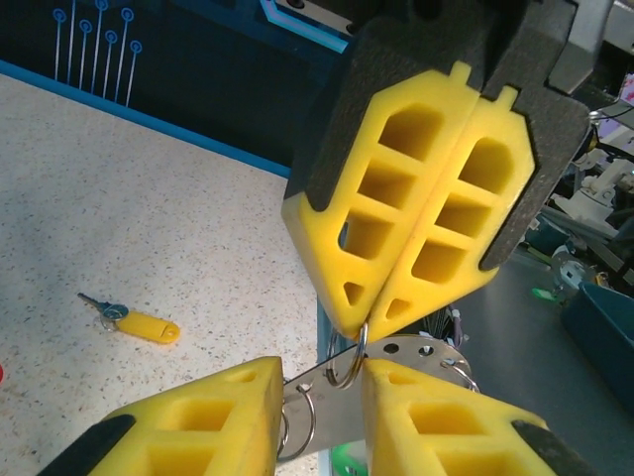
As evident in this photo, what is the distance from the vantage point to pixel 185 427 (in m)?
0.072

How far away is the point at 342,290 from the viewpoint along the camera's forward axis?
87 mm

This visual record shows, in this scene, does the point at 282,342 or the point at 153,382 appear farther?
the point at 282,342

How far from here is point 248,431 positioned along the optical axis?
0.203ft

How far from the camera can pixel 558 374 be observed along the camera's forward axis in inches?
18.56

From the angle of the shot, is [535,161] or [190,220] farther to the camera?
[190,220]

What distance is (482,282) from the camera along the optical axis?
0.091m

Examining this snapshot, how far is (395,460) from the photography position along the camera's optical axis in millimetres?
60

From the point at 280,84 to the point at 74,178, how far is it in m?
0.339

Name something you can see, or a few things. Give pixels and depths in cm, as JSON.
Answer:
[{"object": "flat grey metal plate", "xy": [336, 416], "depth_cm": 10.9}, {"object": "yellow key", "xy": [147, 326], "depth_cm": 29.6}]

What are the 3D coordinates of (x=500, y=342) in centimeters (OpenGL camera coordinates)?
(22.9, -13.1, -47.8)

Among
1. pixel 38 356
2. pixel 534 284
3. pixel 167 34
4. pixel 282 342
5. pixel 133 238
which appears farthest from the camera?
pixel 534 284

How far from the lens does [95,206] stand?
15.42 inches

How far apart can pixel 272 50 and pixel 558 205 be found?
1.064 meters

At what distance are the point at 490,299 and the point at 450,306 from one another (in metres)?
0.117

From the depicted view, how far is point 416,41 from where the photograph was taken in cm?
7.0

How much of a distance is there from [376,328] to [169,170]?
47.9 centimetres

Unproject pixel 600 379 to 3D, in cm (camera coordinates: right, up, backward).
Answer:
(37.0, -18.5, -49.8)
